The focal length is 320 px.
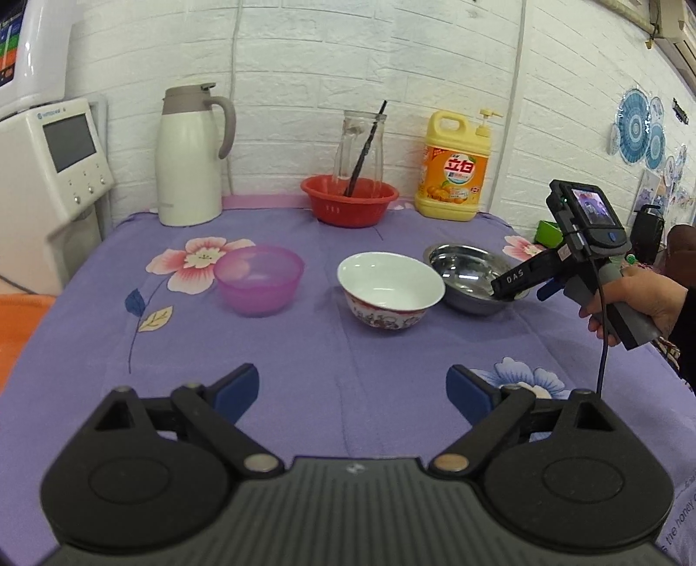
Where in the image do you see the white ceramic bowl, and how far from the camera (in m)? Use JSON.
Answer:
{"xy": [391, 291], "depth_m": 0.381}

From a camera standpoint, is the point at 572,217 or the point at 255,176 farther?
the point at 255,176

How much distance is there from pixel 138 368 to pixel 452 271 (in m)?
0.396

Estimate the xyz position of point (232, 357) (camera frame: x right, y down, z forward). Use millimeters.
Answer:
(-118, 63, 282)

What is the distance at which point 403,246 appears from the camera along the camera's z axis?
538mm

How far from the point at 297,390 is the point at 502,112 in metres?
0.807

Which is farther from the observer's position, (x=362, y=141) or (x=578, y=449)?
(x=362, y=141)

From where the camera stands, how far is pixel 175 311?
323mm

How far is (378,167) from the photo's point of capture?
1.841 feet

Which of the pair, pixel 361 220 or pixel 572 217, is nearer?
pixel 572 217

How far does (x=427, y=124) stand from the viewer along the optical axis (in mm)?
672

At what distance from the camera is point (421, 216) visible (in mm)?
683

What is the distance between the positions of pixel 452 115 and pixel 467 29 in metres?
0.257

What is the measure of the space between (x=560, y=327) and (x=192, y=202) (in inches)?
24.57

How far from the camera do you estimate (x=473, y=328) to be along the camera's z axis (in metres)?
0.365

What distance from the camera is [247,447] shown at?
0.209 feet

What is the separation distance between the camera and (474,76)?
621 mm

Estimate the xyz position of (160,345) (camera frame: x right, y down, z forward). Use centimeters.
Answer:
(-19.7, 5.6, 27.6)

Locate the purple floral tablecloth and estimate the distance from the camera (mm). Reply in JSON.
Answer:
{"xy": [348, 348], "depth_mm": 316}
